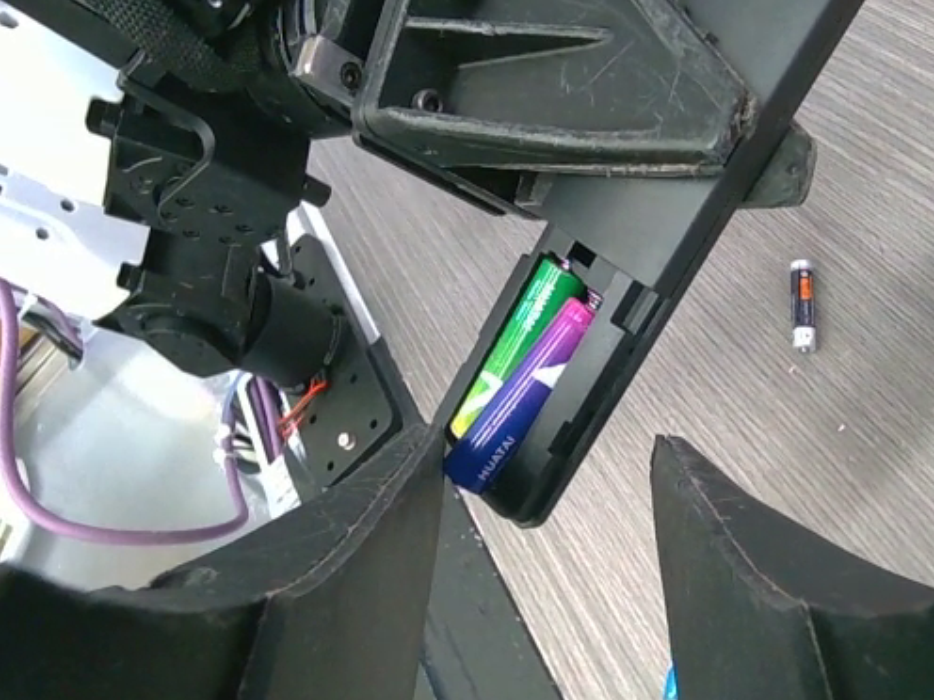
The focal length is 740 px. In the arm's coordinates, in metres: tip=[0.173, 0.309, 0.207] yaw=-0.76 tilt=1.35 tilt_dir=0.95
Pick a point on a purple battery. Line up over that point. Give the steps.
Purple battery: pixel (501, 428)
Going straight down, the gripper lands at: (546, 445)
Gap right in the image ≈ -0.005 m
Gap up in the image ≈ 0.002 m
Image right, in the arm's axes = (cos(yaw), sin(yaw)) = (cos(-0.76), sin(-0.76)) = (0.725, -0.689)
Image up, in the arm's axes = (-sin(yaw), cos(yaw)) = (0.689, 0.725)
Move = gap right × image right + gap up × image up = -0.005 × (0.725, -0.689) + 0.002 × (0.689, 0.725) = (-0.002, 0.005) m
Goal = tip + move = (0.173, 0.309) + (-0.002, 0.005) = (0.171, 0.314) m
Distance to move = √((-0.002)² + 0.005²) = 0.005 m
Lined up already (within 0.02 m)? 0.005 < 0.02, so yes
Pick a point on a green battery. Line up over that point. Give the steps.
Green battery: pixel (550, 286)
Going straight down, the gripper lands at: (546, 445)
Gap right in the image ≈ 0.009 m
Gap up in the image ≈ 0.028 m
Image right, in the arm's axes = (cos(yaw), sin(yaw)) = (cos(-0.76), sin(-0.76)) = (0.725, -0.689)
Image up, in the arm's axes = (-sin(yaw), cos(yaw)) = (0.689, 0.725)
Move = gap right × image right + gap up × image up = 0.009 × (0.725, -0.689) + 0.028 × (0.689, 0.725) = (0.026, 0.014) m
Goal = tip + move = (0.173, 0.309) + (0.026, 0.014) = (0.199, 0.323) m
Distance to move = √(0.026² + 0.014²) = 0.030 m
Lined up already (within 0.02 m)? 0.030 ≥ 0.02, so no
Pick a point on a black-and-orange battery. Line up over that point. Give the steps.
Black-and-orange battery: pixel (803, 271)
Going straight down, the gripper lands at: (546, 445)
Gap right in the image ≈ 0.022 m
Gap up in the image ≈ 0.127 m
Image right, in the arm's axes = (cos(yaw), sin(yaw)) = (cos(-0.76), sin(-0.76)) = (0.725, -0.689)
Image up, in the arm's axes = (-sin(yaw), cos(yaw)) = (0.689, 0.725)
Move = gap right × image right + gap up × image up = 0.022 × (0.725, -0.689) + 0.127 × (0.689, 0.725) = (0.103, 0.077) m
Goal = tip + move = (0.173, 0.309) + (0.103, 0.077) = (0.276, 0.386) m
Distance to move = √(0.103² + 0.077²) = 0.129 m
Lined up already (within 0.02 m)? 0.129 ≥ 0.02, so no
